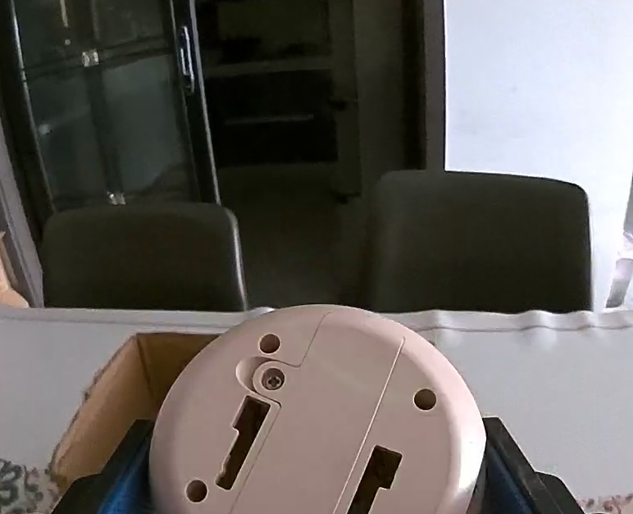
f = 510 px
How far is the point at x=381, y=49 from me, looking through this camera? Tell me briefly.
4.8 feet, roughly.
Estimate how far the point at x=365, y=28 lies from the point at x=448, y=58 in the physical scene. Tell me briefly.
The distance is about 1.1 feet.
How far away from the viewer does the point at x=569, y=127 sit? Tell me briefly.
Roughly 4.2 feet.
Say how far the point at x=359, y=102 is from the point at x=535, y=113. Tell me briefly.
Roughly 1.8 feet.
